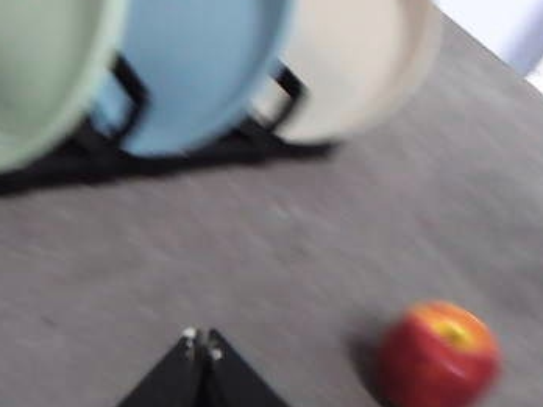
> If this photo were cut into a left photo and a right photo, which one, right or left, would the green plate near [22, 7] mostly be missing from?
right
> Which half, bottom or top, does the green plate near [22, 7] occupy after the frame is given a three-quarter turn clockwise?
bottom
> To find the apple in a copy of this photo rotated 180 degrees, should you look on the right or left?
left
